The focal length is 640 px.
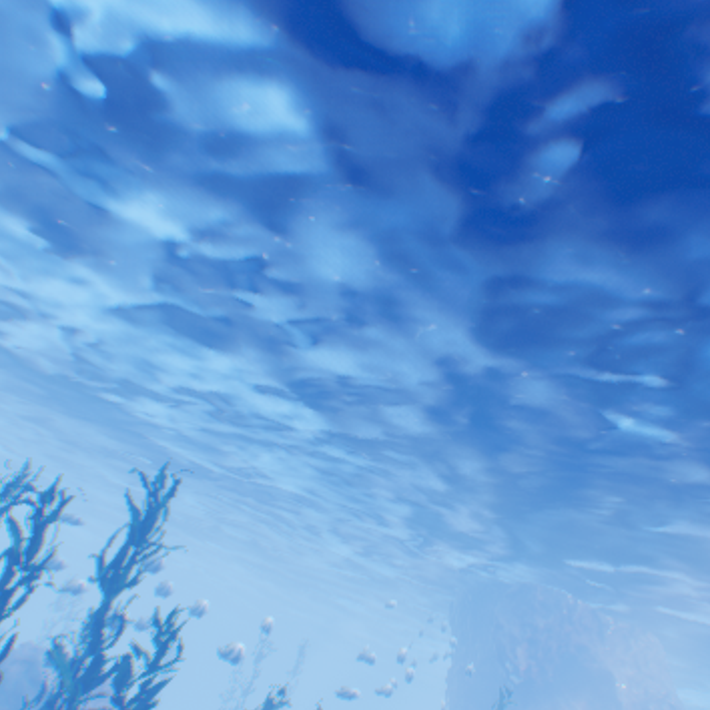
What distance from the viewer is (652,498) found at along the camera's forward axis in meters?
15.4

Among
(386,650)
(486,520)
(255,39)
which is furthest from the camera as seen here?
(386,650)

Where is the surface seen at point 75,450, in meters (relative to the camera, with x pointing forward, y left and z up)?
(33.94, 13.26, -4.92)

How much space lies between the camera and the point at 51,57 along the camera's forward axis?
436 inches

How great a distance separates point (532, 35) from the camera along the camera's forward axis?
7410 mm

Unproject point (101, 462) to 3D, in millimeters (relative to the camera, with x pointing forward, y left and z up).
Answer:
(34356, 12277, -5610)

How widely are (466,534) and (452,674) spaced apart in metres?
10.6

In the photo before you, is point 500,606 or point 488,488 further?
point 500,606

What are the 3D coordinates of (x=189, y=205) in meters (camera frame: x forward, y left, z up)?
(12.82, 2.84, 2.60)

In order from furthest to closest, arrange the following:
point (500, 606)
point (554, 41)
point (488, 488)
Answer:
point (500, 606) → point (488, 488) → point (554, 41)

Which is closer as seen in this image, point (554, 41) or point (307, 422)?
point (554, 41)

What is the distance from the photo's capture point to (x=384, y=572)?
34725mm

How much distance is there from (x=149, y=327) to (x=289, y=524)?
1695 centimetres

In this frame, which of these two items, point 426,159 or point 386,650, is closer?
point 426,159

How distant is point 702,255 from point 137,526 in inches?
398

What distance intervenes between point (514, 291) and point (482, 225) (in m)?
1.52

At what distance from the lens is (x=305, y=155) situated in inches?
413

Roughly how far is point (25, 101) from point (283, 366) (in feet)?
24.2

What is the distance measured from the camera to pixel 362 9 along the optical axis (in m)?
8.13

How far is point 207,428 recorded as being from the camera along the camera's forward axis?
23635 millimetres

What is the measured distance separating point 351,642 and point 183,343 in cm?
6888

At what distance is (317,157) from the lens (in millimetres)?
10410

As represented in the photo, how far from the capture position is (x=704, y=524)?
611 inches
